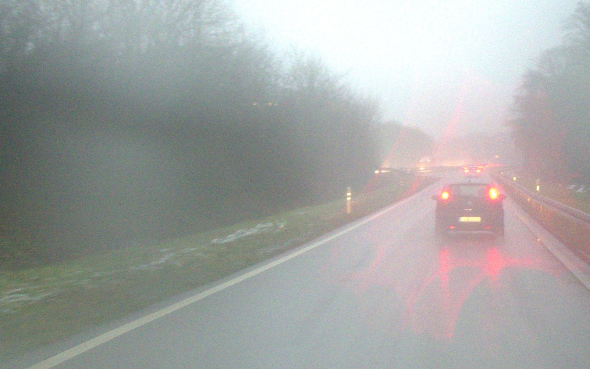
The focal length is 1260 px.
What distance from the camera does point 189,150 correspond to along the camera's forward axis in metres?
45.6

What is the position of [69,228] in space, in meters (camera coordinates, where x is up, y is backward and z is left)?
(-1.12, -32.50, 5.79)

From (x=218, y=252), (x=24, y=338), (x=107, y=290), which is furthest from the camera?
(x=218, y=252)

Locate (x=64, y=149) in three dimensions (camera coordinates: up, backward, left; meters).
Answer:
(0.88, -31.92, 5.82)

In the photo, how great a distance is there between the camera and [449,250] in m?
29.5

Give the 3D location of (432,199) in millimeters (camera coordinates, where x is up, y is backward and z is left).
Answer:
(-361, -29667, -3244)

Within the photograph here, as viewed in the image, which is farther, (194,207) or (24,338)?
(194,207)

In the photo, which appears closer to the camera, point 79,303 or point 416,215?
point 79,303

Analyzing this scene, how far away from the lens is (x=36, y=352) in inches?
452

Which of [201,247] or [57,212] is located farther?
[57,212]

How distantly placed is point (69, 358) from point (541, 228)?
2004cm

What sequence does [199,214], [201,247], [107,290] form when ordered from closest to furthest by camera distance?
[107,290] → [201,247] → [199,214]

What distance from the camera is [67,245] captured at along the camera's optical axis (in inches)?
1195

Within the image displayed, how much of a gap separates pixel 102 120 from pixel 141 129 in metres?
5.46

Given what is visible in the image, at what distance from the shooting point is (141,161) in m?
38.1

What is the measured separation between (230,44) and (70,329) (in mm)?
33494

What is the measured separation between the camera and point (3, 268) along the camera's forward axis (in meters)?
24.9

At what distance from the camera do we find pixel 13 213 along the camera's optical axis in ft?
96.8

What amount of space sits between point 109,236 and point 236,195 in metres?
16.2

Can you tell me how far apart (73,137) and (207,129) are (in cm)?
1378

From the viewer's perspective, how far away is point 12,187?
2782 centimetres

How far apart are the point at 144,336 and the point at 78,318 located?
1.46 metres

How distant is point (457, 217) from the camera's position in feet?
96.7
